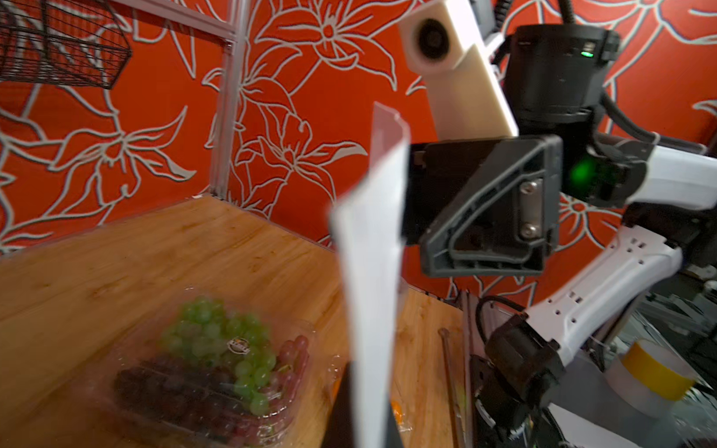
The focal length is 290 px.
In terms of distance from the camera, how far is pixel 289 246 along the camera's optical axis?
2.284 ft

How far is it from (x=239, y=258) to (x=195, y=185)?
325 mm

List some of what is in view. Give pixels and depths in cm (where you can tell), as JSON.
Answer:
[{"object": "grape box", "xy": [213, 364], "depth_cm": 32.5}, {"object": "sheet", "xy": [370, 272]}]

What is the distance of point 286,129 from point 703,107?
2.811 ft

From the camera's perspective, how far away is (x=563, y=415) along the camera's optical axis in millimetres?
494

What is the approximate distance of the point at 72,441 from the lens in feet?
0.955

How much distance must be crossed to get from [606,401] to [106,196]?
1.019 meters

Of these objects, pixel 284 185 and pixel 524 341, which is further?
pixel 284 185

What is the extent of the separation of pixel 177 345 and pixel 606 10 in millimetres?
837

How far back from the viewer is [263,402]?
1.043 feet

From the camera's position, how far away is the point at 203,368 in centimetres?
32.0

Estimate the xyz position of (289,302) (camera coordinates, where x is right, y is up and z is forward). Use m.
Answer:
(-0.124, -0.130, 0.537)

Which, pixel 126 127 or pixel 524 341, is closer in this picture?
pixel 524 341

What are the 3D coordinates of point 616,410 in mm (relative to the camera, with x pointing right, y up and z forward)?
(454, -307, 536)

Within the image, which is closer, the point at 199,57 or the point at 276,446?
the point at 276,446

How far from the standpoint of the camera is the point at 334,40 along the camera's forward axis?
2.230 ft

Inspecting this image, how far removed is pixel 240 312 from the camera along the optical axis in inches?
15.19

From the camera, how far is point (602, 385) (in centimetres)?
58.7
